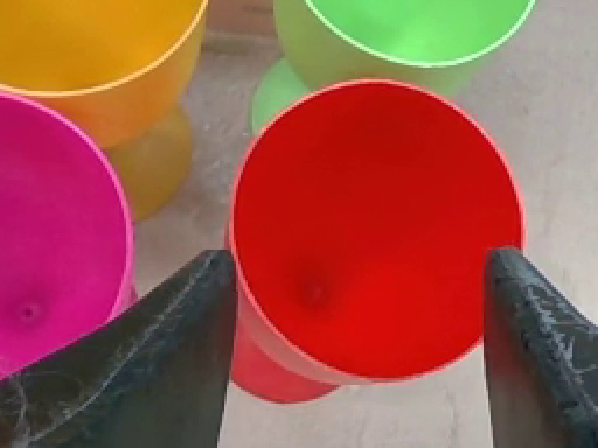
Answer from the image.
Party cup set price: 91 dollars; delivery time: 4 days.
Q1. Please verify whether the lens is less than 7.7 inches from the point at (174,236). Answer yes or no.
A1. No.

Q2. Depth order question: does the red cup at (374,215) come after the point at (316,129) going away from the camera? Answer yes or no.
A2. Yes.

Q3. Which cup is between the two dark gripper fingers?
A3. The red cup is between the two gripper fingers.

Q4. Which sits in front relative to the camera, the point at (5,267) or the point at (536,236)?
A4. The point at (5,267).

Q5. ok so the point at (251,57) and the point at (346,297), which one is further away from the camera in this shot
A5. The point at (251,57).

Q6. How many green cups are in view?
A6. One

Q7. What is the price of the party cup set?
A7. 91 dollars

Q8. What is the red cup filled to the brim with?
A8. The red cup isn't filled to the brim; it looks empty.

